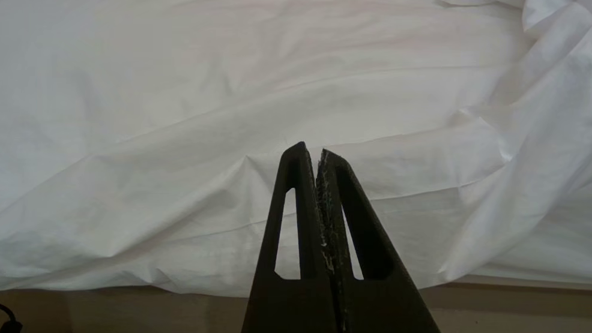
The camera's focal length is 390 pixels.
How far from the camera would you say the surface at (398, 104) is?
Approx. 29.2 centimetres.
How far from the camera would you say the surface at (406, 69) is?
Approx. 30.2 centimetres.
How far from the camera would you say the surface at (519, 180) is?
Approx. 25.4 centimetres.
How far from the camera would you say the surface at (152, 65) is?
Approx. 32.5 centimetres.
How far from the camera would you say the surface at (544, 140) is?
Approx. 24.7 centimetres.
